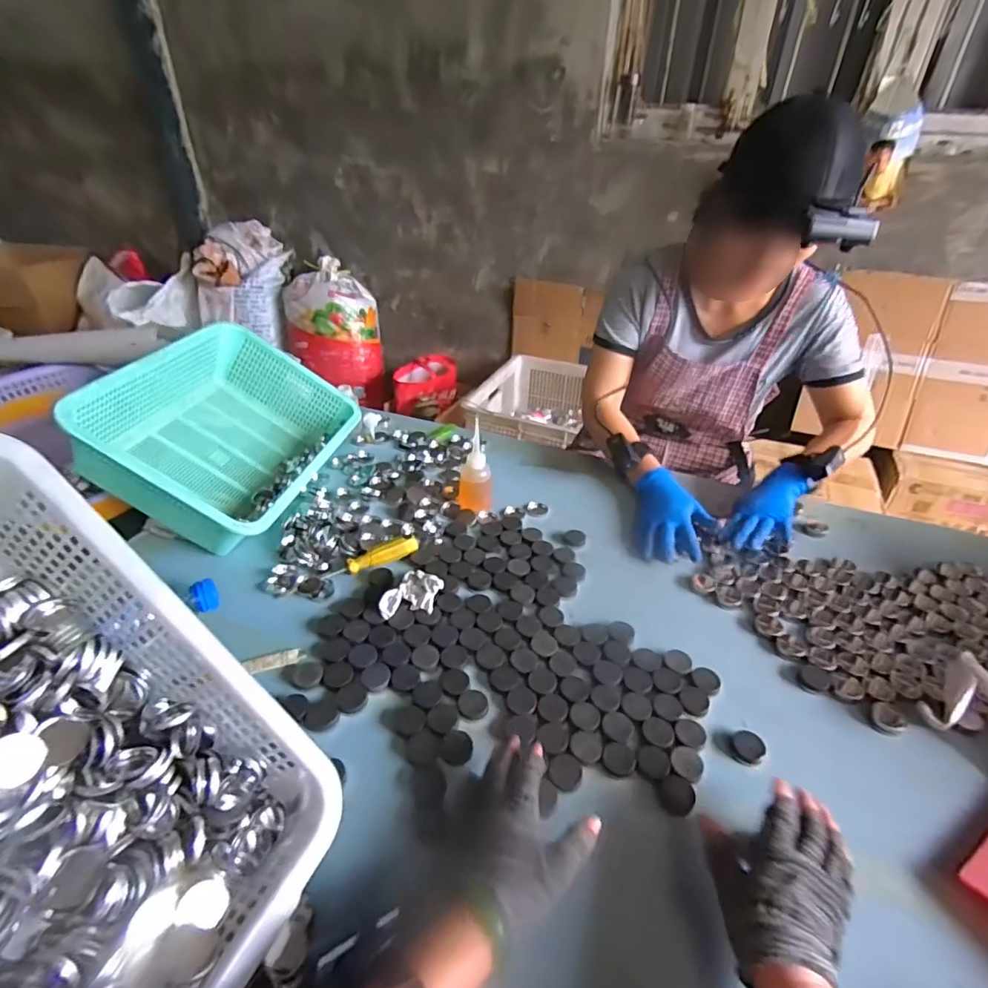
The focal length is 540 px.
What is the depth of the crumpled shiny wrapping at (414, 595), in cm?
70.7
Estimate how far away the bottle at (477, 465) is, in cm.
86.8
